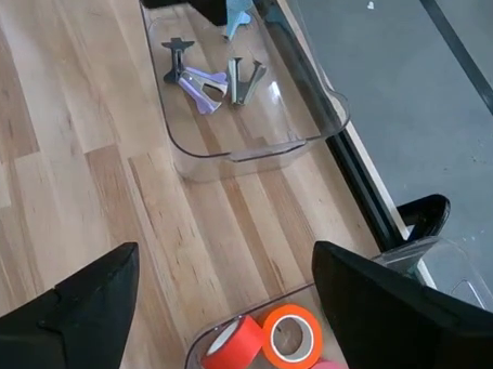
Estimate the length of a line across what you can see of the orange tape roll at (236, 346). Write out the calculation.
True size ≈ 3.5 cm
Edges: (219, 334), (248, 363)
Size in pixels = √((248 - 219)² + (363 - 334)²) = 41 px
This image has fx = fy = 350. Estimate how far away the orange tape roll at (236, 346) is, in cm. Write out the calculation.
Depth = focal length × true size / size in pixels = 350 × 3.5 / 41 = 29.9 cm
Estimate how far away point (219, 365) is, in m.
0.299
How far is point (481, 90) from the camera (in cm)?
152.8
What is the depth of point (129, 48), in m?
0.439
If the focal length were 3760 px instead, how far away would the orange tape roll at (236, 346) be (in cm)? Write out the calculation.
Depth = focal length × true size / size in pixels = 3760 × 3.5 / 41 = 321.0 cm
